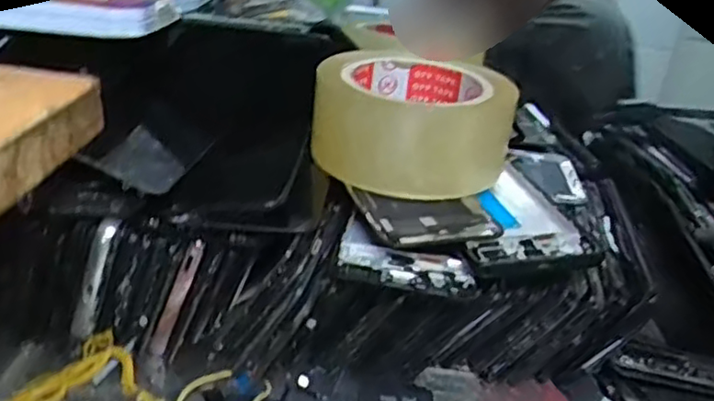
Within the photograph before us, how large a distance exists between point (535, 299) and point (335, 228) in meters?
0.110

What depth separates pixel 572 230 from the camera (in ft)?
1.156

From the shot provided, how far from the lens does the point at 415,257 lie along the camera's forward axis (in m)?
0.337

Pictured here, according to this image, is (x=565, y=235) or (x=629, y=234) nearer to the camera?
(x=565, y=235)

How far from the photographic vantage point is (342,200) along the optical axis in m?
0.375

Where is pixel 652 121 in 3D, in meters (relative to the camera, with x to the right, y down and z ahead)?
(0.221, -0.059, 0.509)

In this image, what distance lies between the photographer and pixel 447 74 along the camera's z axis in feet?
1.353

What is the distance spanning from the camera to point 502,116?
0.373 meters

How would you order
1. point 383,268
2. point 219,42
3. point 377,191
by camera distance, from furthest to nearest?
point 219,42 → point 377,191 → point 383,268

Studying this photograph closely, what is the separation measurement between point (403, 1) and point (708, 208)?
665 mm

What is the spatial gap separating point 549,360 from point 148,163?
29.8cm

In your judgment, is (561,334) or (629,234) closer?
(561,334)

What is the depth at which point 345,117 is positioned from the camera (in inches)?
14.28

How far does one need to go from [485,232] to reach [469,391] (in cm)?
8.9

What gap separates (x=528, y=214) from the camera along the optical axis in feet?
1.251

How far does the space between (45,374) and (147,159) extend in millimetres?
184

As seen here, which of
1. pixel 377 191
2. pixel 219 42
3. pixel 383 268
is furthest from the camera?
pixel 219 42

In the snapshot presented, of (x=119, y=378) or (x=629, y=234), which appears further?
(x=629, y=234)

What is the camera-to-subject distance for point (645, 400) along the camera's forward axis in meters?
0.345

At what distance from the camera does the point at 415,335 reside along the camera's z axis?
1.152 ft

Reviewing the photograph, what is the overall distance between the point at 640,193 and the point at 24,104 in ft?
1.315

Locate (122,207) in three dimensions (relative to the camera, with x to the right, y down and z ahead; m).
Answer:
(-0.115, 0.003, 0.334)

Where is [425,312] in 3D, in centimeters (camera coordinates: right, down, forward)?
(3.4, 5.6, 33.8)
